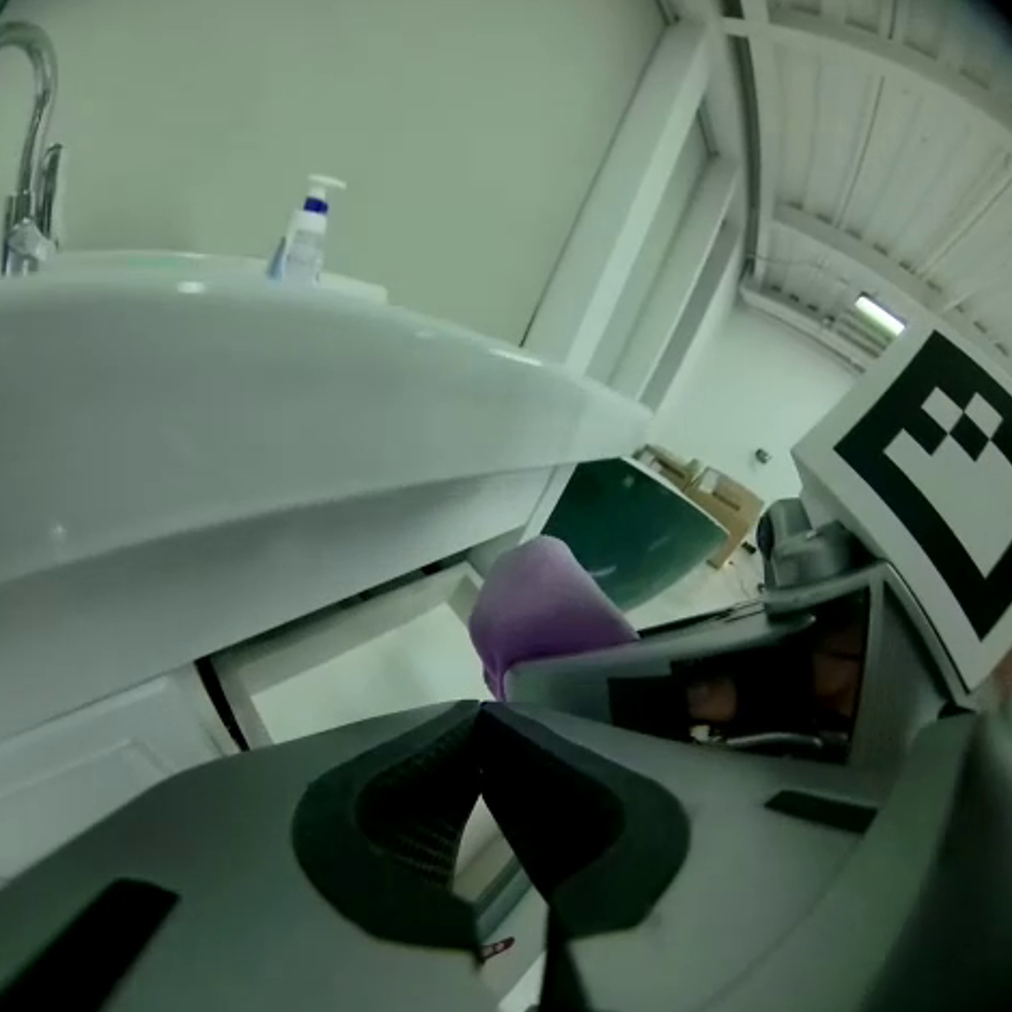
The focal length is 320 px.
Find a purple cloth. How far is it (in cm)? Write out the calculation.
Location: (541, 606)
Opposite edges: (472, 639), (596, 584)
Size in the image = √((596 - 472)² + (639 - 584)²) = 136 px
Actual size ≈ 6.7 cm
Distance = focal length · actual size / size in the image = 320 · 6.7 / 136 = 15.8 cm
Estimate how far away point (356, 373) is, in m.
0.061
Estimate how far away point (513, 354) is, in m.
0.094
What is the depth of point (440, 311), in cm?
78.9
